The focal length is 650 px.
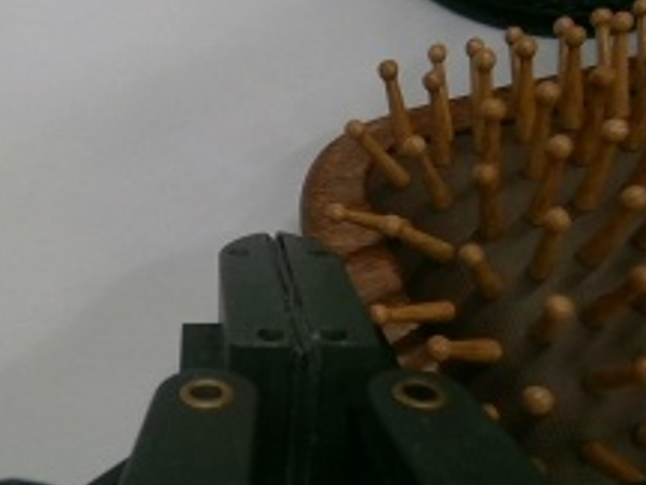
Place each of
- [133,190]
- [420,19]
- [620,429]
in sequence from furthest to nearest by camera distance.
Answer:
[420,19] > [133,190] > [620,429]

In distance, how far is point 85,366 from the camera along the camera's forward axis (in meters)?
0.110

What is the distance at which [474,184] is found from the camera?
4.27 inches

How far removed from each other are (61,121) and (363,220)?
0.078 meters

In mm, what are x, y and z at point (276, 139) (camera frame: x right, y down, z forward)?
(-10, -22, 138)

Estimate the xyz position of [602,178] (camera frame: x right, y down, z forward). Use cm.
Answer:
(4.0, -0.9, 10.2)

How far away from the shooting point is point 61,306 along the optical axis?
0.378 feet

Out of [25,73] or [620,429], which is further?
[25,73]

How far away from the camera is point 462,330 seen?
3.82 inches

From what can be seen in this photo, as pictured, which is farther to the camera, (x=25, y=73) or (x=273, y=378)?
(x=25, y=73)

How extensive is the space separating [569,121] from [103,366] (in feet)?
0.283

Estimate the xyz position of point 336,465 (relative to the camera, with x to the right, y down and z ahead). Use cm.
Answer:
(0.1, 2.4, 7.0)

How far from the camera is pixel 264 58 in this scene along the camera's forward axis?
0.149 m

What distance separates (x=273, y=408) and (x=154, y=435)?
0.054 feet

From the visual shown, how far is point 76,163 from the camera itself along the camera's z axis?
0.131 m

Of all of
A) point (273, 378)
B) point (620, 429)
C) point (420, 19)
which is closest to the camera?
point (273, 378)

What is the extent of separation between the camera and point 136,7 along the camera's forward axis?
0.154 m

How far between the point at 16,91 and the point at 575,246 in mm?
118

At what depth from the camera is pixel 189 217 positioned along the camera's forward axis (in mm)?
127

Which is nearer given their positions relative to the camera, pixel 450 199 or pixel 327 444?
pixel 327 444

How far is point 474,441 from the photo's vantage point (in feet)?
0.192

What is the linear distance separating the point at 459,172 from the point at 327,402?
0.055 m

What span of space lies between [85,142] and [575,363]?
0.101 m
